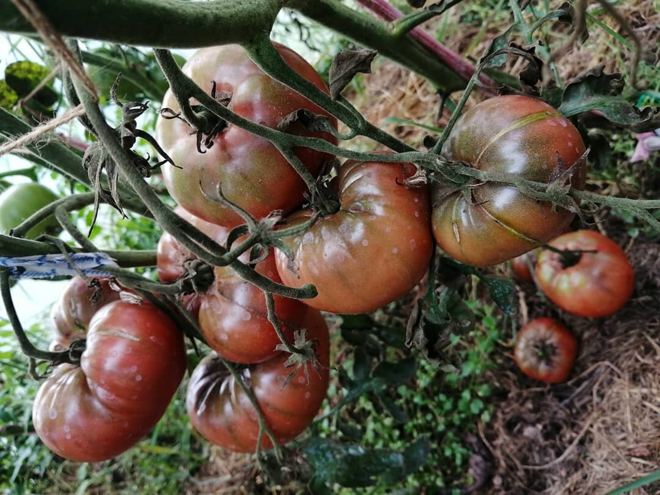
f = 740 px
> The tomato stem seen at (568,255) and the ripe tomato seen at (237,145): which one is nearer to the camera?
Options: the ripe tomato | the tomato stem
the ripe tomato
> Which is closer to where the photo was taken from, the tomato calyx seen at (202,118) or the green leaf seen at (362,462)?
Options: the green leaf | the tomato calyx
the tomato calyx
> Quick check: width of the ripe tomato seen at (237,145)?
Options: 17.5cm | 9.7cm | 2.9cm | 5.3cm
9.7cm
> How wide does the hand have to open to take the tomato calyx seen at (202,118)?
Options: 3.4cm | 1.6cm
3.4cm
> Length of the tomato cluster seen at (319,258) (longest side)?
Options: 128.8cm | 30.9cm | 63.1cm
30.9cm
